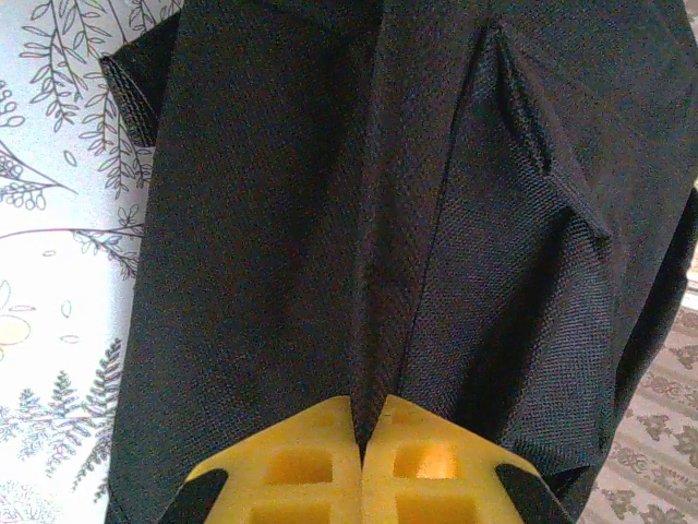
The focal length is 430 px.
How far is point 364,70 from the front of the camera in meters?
0.130

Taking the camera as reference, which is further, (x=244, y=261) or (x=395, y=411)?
(x=244, y=261)

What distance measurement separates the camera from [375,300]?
8.4cm

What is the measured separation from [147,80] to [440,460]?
137mm

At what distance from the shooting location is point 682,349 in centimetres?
75.7

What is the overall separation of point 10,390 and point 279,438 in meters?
0.136

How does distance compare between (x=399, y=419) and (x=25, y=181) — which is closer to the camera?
(x=399, y=419)

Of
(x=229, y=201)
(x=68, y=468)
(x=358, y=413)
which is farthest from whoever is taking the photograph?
(x=68, y=468)

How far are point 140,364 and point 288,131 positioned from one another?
0.088 meters

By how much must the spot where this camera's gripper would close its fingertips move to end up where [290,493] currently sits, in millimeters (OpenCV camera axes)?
(-10, -2, -35)

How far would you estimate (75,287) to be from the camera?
0.511 feet

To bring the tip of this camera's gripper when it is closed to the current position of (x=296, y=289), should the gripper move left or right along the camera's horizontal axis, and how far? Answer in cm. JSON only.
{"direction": "left", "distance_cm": 2.0}

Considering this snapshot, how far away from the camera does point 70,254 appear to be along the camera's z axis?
0.151m

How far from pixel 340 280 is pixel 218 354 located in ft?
0.144

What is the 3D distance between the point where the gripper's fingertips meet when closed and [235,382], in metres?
0.053

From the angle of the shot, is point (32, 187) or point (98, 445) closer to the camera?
point (32, 187)

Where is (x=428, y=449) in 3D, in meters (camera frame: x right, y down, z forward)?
(0.013, 0.031, 0.071)

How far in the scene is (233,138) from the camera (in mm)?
127

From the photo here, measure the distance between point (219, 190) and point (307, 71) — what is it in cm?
4.5

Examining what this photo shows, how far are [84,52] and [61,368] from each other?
0.114 meters

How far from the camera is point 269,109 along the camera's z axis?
12.8cm

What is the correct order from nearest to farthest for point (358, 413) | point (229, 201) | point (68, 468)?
point (358, 413), point (229, 201), point (68, 468)

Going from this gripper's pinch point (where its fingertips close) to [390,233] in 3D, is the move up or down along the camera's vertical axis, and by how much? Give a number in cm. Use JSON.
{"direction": "up", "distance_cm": 4.0}

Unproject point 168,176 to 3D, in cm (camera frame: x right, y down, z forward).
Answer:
(-5.6, -2.6, 12.9)

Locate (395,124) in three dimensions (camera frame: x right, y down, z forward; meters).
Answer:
(0.009, -0.029, 0.089)

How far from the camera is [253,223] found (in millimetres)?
130

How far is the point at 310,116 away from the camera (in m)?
0.131
